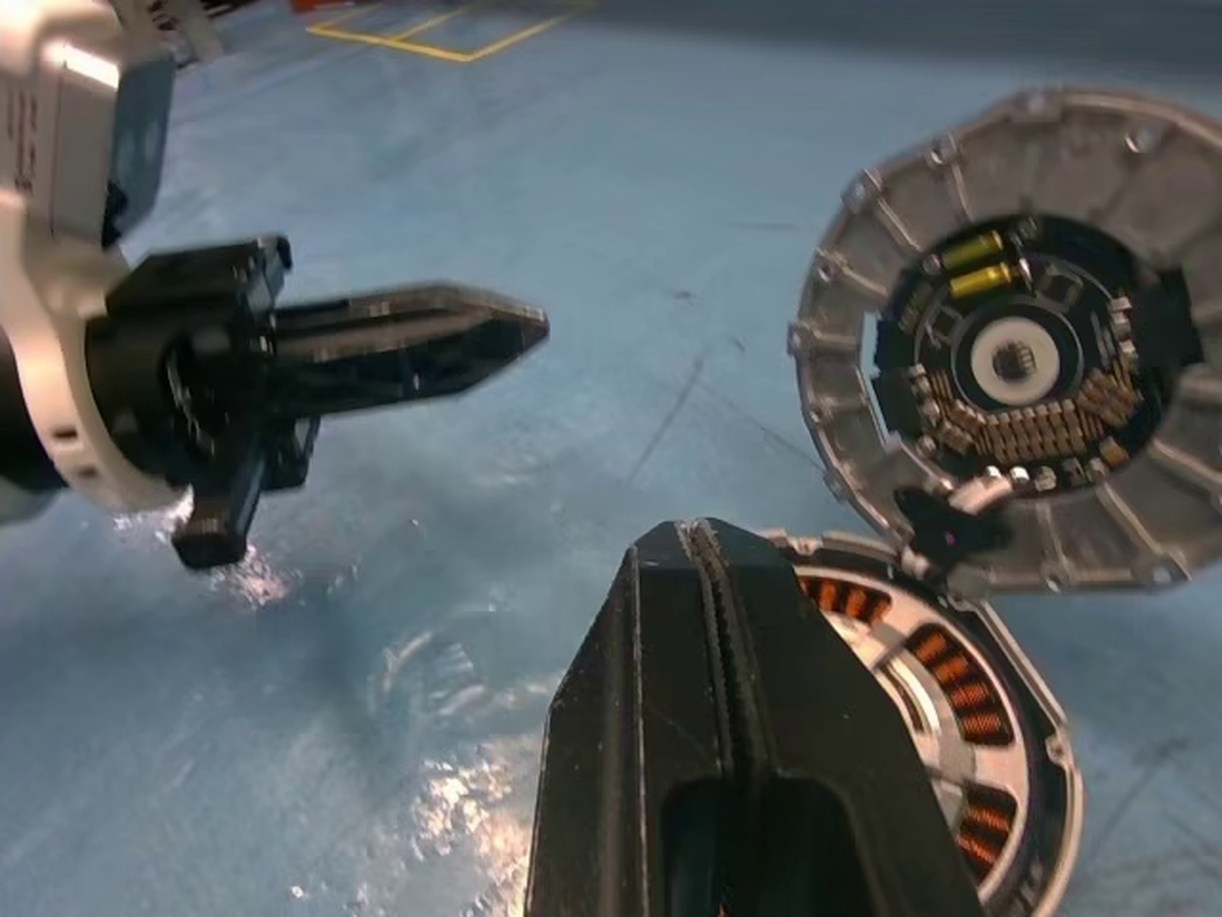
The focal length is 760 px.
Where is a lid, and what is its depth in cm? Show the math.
Position in the image: (1007, 329)
Opposite edges: (1006, 102), (1006, 589)
Size in pixels = 589 − 102 = 487 px
Real size ≈ 9.0 cm
Distance = focal length × real size ÷ size in pixels = 760 × 9.0 ÷ 487 = 14.0 cm
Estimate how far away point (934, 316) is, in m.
0.151
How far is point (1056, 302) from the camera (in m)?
0.134
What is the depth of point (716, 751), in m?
0.061
